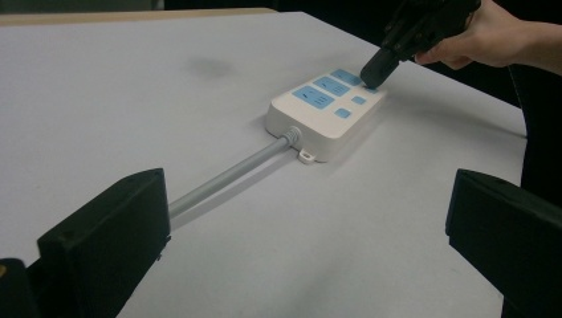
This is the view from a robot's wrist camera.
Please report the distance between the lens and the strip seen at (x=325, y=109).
27.0cm.
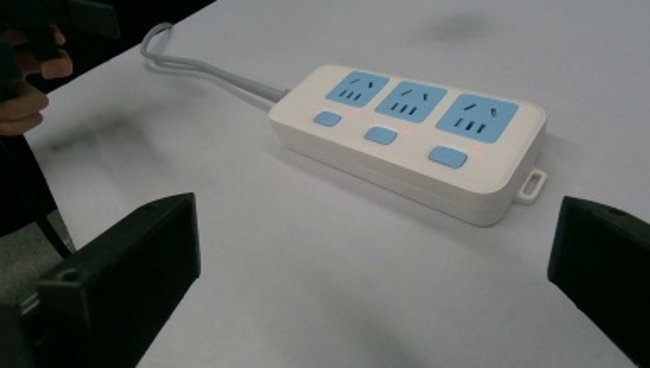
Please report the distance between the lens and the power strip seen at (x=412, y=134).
20.4cm.
